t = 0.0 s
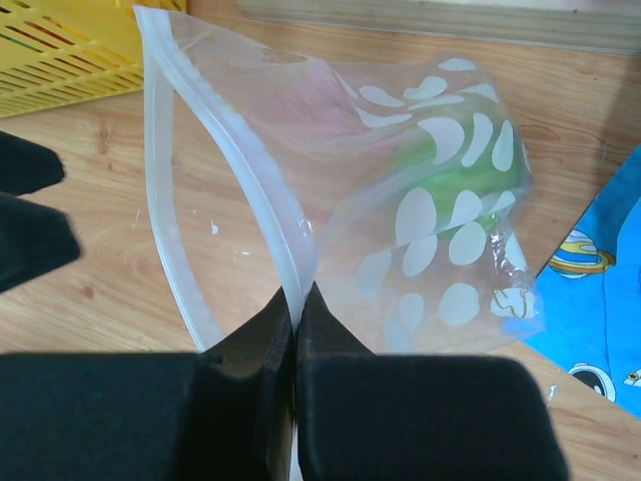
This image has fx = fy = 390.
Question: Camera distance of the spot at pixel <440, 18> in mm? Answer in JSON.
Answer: {"estimate_mm": 305}

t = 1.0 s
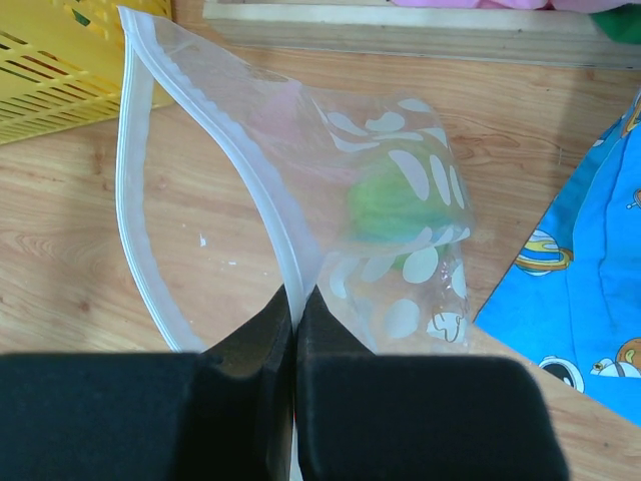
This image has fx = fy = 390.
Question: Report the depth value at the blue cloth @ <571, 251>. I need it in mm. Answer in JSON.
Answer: {"estimate_mm": 316}

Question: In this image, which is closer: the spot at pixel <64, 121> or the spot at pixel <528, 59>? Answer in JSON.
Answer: {"estimate": "spot at pixel <528, 59>"}

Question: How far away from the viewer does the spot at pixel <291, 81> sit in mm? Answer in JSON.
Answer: {"estimate_mm": 386}

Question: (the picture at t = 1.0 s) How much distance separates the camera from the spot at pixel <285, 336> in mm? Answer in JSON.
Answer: {"estimate_mm": 91}

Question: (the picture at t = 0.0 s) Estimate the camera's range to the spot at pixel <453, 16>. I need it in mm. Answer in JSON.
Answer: {"estimate_mm": 298}

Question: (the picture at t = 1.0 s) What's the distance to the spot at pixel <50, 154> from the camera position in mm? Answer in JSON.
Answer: {"estimate_mm": 471}

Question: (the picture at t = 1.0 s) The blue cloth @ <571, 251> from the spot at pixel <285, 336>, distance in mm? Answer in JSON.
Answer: {"estimate_mm": 312}

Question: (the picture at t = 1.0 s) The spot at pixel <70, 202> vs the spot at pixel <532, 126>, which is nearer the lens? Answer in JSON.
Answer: {"estimate": "spot at pixel <532, 126>"}

